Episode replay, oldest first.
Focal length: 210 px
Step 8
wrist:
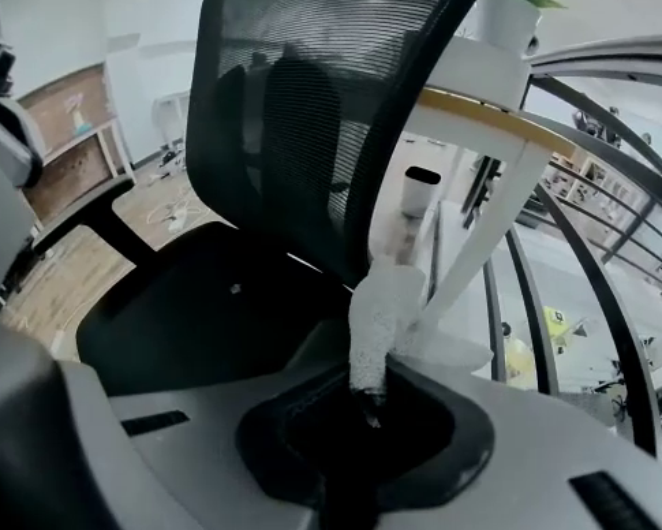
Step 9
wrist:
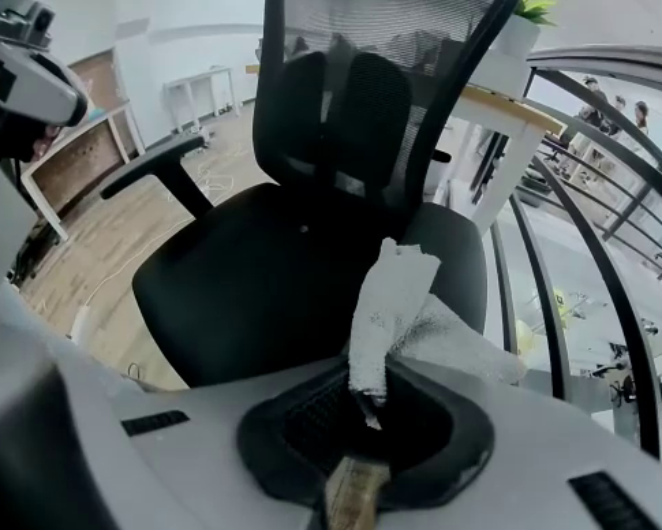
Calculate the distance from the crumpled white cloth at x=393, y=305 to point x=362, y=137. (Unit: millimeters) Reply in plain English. Straight-line distance, the crumpled white cloth at x=393, y=305 to point x=362, y=137: 336 mm.
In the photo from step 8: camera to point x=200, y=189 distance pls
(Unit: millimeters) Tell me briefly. The camera's distance to point x=200, y=189 comes out to 411 mm.
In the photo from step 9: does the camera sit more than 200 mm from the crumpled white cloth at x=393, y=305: no
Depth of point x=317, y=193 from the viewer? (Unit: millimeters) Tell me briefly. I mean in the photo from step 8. Looking through the camera, point x=317, y=193 is about 245 mm away.
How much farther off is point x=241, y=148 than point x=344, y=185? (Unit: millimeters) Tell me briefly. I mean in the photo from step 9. Relative to point x=344, y=185, point x=241, y=148 is further back by 1456 mm.
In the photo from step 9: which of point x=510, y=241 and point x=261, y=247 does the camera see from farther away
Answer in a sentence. Between point x=510, y=241 and point x=261, y=247, the more distant from the lens is point x=510, y=241.
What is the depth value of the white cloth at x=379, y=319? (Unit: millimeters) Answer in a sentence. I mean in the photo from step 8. The white cloth at x=379, y=319 is at a depth of 106 mm.
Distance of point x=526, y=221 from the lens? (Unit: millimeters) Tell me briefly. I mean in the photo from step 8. Point x=526, y=221 lies at roughly 941 mm from the camera.
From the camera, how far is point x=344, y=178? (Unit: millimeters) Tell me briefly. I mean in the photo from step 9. Along the camera's viewing axis, point x=344, y=178 is 409 mm out.
